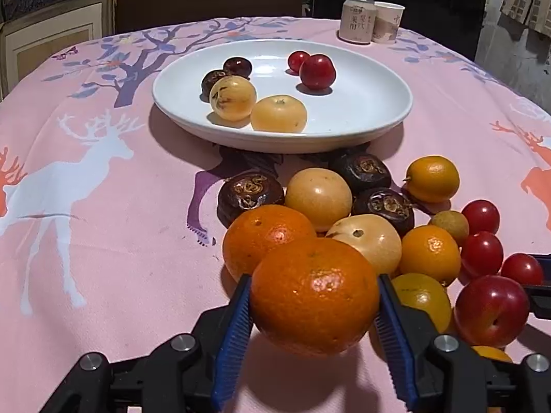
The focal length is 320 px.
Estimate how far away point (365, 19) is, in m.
0.519
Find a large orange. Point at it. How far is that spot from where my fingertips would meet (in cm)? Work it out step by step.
Where the fingertips would meet: pixel (313, 287), depth ≈ 13.1 cm
Large orange: pixel (314, 296), depth ≈ 9.3 cm
Ahead = object depth - fingertip depth = 9.3 - 13.1 = -3.8 cm
Right of the fingertips ≈ 0.1 cm
Down from the fingertips ≈ -0.7 cm
Total distance = √(ahead² + right² + down²) = √((-3.8)² + 0.1² + (-0.7)²) = 3.9 cm
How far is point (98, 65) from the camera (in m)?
0.385
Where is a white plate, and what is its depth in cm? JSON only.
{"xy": [370, 112], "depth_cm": 30.9}
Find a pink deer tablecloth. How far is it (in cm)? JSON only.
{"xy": [60, 252], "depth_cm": 14.2}
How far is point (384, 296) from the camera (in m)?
0.104
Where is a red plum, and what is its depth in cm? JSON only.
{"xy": [492, 311], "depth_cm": 13.0}
